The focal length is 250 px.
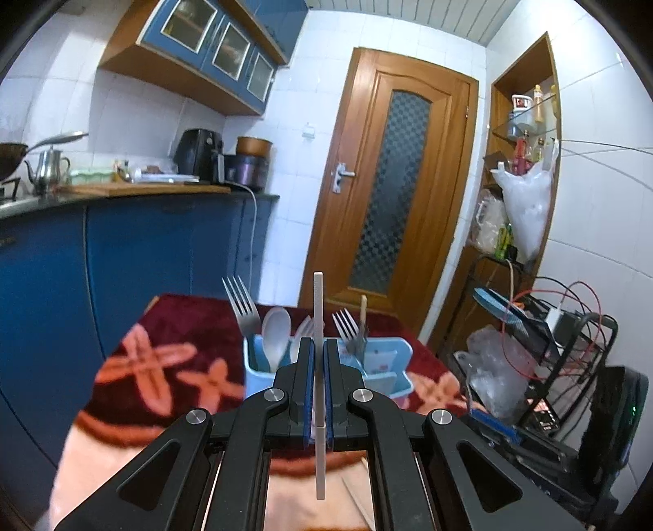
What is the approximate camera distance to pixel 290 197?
1538 mm

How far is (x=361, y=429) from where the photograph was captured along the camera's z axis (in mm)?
69

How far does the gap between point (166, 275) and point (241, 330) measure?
70.8 centimetres

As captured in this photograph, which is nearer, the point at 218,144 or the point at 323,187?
the point at 218,144

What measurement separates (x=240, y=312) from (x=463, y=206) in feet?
5.039

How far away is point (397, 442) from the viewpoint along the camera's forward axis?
2.26 inches

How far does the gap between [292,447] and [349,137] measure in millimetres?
1504

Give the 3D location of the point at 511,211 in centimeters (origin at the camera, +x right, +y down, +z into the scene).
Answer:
(60.1, -21.4, 60.6)

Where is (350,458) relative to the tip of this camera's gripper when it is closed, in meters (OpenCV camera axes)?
(0.032, 0.162, 0.095)

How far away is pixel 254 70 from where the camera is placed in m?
1.051

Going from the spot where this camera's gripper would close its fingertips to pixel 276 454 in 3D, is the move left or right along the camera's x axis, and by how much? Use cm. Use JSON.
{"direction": "left", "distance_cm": 4.7}

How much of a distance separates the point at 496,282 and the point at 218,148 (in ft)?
4.470

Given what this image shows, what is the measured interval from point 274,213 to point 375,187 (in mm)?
663

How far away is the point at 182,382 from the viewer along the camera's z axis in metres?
0.271

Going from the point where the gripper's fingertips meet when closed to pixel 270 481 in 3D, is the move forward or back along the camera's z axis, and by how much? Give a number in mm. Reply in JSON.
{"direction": "forward", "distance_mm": 51}

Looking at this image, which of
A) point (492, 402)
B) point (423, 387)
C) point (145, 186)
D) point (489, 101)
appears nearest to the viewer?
point (423, 387)

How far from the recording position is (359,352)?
0.276 meters

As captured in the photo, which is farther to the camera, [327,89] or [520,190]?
[327,89]

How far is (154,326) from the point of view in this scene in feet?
1.161

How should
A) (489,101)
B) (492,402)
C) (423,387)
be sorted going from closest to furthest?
(423,387)
(492,402)
(489,101)

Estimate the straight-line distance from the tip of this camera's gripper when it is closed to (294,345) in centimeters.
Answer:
12.4

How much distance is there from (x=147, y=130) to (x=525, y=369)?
168.1cm

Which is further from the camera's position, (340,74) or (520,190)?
(340,74)

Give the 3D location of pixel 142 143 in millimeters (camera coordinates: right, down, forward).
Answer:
(-873, -664, 869)

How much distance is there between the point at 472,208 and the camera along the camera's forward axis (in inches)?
50.11

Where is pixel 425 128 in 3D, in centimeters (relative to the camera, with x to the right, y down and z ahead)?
(63.0, -90.9, 122.5)

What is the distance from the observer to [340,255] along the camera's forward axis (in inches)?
59.35
